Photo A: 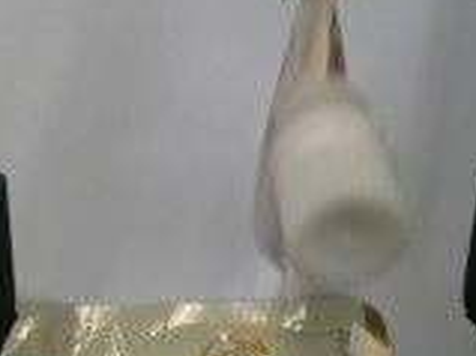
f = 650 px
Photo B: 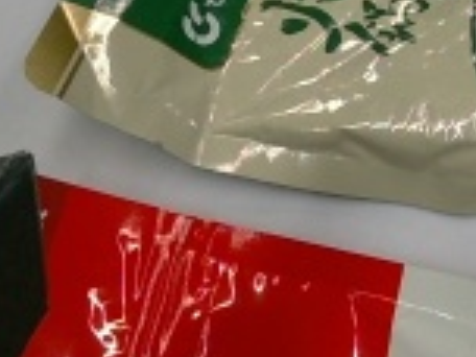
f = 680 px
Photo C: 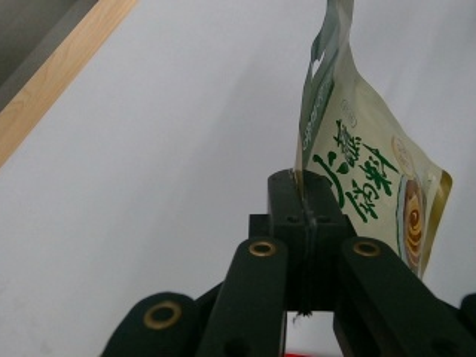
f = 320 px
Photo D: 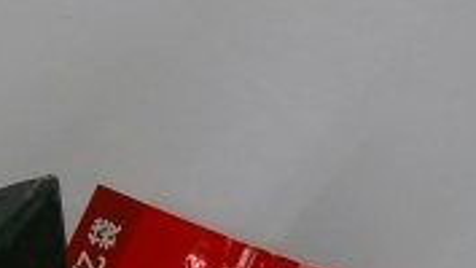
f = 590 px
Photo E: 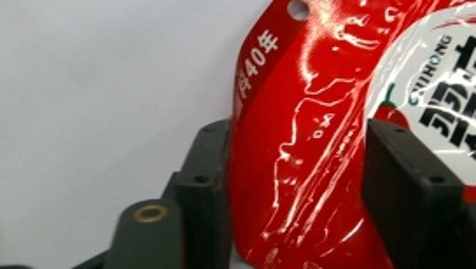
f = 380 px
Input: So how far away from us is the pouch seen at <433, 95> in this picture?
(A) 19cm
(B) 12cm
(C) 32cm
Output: B
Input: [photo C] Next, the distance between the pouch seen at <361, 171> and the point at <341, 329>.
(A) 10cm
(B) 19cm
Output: A
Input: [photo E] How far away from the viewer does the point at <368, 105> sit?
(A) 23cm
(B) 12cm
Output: B
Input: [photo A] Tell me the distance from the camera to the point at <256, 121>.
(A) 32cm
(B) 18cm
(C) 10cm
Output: A
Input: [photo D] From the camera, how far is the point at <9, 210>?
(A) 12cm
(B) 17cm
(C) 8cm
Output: C
